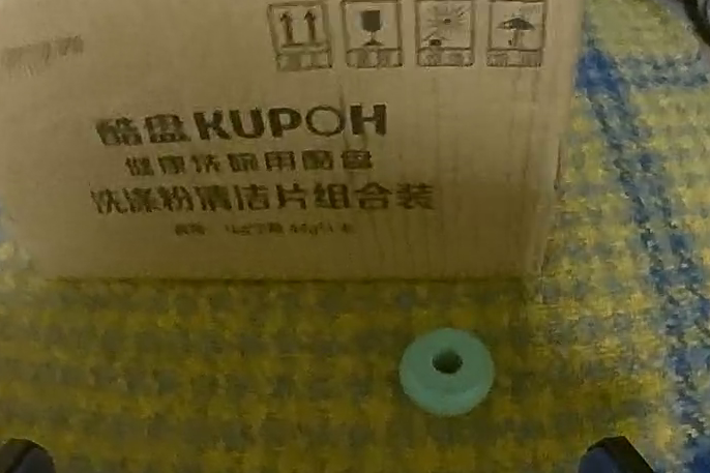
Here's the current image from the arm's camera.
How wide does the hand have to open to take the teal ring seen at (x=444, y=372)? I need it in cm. 3.4cm
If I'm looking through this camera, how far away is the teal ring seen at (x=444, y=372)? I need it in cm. 23.3cm
